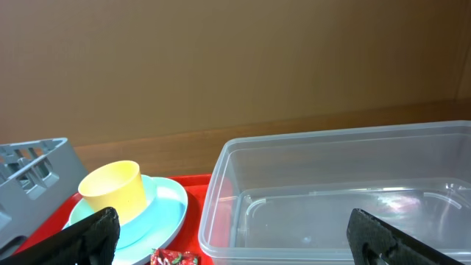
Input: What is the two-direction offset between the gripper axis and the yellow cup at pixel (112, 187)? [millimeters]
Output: 162 millimeters left, 127 millimeters down.
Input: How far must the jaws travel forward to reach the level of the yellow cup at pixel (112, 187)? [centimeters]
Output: 18.3 centimeters.
